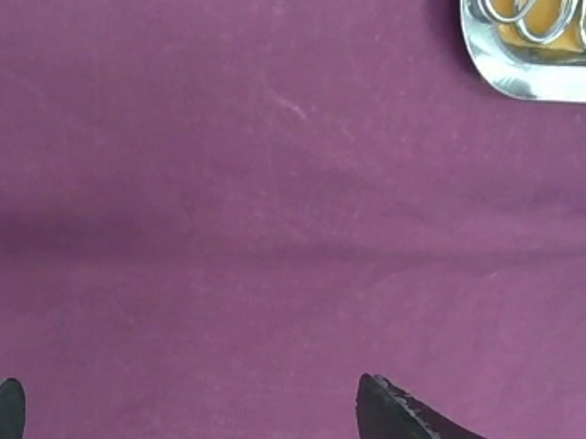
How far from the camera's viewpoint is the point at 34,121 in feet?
0.624

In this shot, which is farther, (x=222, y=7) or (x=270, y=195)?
(x=270, y=195)

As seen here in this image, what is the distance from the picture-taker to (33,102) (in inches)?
7.44

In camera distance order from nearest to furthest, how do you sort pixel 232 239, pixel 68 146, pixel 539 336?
1. pixel 68 146
2. pixel 232 239
3. pixel 539 336

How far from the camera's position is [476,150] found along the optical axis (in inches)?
10.20

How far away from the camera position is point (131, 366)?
222 mm

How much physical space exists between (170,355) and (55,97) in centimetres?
9.5

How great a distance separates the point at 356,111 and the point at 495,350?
12.7cm

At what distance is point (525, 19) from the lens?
0.244 metres

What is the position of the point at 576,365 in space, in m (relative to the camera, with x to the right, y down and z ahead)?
(0.130, 0.068, 0.313)

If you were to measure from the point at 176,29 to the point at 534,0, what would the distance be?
0.121m

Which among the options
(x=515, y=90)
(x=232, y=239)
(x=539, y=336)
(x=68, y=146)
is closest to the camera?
(x=68, y=146)

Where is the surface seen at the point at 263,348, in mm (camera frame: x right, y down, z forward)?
(-11, 48, 241)

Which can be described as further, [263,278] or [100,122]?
[263,278]

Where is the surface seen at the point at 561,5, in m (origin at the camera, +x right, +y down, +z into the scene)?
(0.094, -0.075, 0.249)

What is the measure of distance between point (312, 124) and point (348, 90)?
0.055ft

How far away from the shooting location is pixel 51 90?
190mm

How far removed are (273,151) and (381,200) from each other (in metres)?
0.048

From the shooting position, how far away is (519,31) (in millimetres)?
243

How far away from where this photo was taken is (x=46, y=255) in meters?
0.201

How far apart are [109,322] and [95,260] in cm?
2.3

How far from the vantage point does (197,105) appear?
0.688 feet

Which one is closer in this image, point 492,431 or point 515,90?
point 515,90
